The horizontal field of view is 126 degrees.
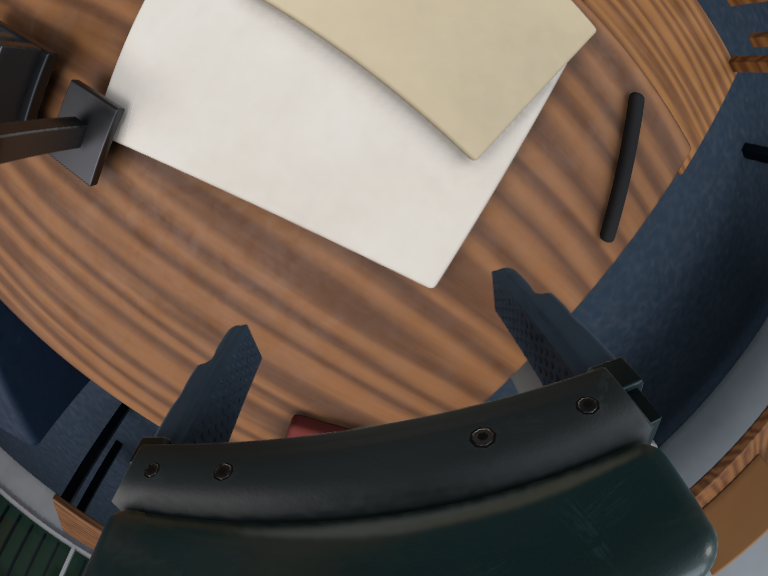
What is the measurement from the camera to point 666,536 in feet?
0.088

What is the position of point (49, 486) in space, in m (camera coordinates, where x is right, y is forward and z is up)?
(-3.556, 2.025, -2.110)

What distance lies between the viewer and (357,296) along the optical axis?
1.346ft

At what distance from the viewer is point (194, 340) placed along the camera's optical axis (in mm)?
428

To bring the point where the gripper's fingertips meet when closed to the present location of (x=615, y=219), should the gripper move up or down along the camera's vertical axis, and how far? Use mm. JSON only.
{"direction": "up", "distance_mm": 98}

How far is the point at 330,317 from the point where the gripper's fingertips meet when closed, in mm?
276

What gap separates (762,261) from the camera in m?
1.265

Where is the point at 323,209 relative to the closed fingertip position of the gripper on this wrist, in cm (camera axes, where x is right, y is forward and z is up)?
(-5.5, 19.2, 9.3)

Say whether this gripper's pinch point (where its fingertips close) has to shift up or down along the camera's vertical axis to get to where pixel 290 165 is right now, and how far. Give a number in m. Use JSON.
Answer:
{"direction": "up", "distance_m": 0.135}

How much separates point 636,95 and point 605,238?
188mm

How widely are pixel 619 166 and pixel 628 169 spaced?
0.012m

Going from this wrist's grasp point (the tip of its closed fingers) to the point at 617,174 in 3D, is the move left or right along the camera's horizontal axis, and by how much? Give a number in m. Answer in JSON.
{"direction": "right", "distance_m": 0.293}

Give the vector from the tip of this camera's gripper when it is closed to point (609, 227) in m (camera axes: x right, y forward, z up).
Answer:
(0.286, 0.214, 0.088)

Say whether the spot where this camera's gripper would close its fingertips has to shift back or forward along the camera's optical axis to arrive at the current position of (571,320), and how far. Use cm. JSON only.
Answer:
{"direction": "back", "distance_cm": 5.3}

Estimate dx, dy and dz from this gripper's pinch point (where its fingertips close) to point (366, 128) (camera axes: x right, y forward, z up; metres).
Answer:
(-0.011, 0.160, 0.167)

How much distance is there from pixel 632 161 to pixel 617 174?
0.088 ft

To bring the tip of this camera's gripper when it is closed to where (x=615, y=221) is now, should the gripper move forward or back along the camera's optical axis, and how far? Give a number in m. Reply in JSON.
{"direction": "forward", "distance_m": 0.209}

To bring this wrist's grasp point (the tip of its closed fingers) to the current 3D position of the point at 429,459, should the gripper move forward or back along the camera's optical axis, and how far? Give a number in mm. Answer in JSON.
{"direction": "back", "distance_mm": 98}

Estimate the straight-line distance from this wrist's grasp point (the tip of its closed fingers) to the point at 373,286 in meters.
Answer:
0.254

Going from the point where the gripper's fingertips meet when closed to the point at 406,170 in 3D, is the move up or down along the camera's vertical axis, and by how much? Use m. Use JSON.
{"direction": "up", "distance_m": 0.129}
